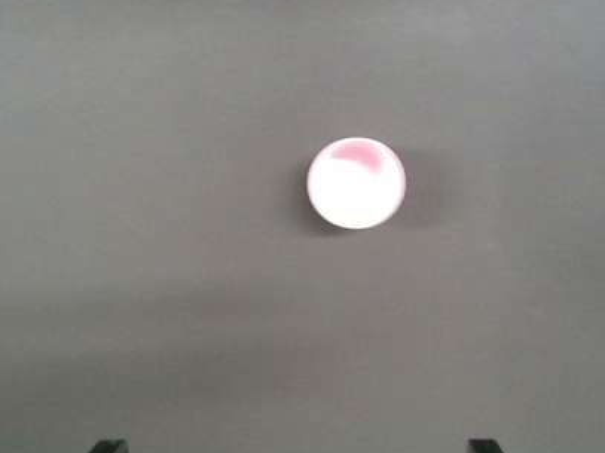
<question>Teleop here, how wide is the cup located at [356, 183] so I can set the jaws? Report lengths in cm. Return JSON.</question>
<answer>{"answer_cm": 9.2}</answer>
